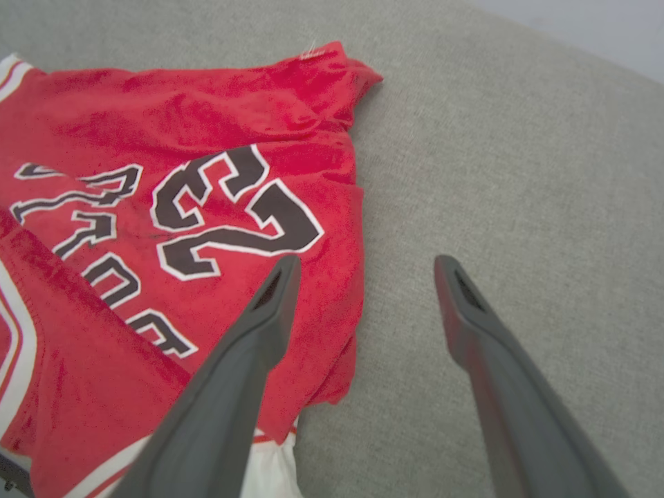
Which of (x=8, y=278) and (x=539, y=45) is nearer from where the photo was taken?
(x=8, y=278)

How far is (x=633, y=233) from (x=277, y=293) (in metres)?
0.269

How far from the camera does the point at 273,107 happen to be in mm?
213

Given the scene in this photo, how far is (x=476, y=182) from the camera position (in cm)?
23.3

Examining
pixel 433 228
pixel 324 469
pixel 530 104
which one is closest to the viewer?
pixel 324 469

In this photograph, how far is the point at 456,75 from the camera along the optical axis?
274 mm

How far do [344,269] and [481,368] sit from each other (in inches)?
4.28

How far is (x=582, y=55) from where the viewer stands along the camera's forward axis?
0.305m

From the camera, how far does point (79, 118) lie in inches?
9.29

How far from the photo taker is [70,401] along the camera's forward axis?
0.186m

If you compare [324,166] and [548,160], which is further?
[548,160]

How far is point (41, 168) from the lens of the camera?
216 mm

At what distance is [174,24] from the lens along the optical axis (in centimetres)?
28.5

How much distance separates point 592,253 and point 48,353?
341mm

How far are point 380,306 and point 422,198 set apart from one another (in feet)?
0.262

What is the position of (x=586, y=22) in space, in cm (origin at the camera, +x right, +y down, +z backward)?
(35.4, -31.7, -42.5)

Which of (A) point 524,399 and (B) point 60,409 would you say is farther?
(B) point 60,409

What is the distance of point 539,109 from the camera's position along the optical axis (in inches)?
10.37

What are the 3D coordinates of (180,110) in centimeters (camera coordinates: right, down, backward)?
(-9.7, -8.9, -22.2)

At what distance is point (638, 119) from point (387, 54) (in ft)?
0.763

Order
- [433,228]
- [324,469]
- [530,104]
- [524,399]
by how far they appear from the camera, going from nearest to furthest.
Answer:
[524,399] → [324,469] → [433,228] → [530,104]

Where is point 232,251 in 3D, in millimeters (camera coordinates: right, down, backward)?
(-53, 1, -187)

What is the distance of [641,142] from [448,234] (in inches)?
8.12
